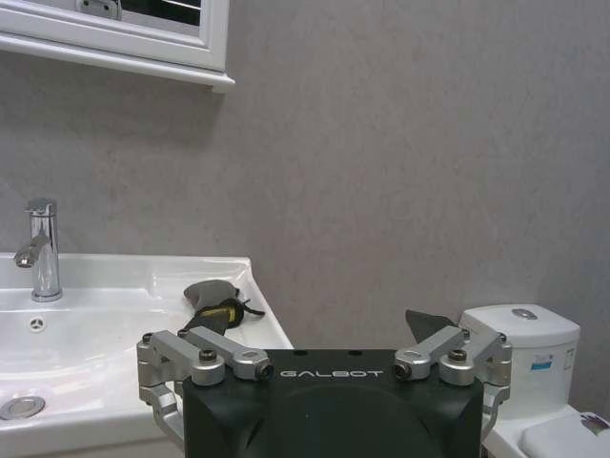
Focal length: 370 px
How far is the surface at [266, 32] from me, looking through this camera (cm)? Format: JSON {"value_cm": 79}
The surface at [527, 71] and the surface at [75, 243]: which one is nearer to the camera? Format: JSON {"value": "surface at [75, 243]"}
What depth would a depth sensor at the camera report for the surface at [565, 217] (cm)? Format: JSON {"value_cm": 122}
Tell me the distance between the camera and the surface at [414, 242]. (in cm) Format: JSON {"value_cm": 105}
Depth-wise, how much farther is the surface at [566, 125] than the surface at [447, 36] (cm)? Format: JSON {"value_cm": 20}
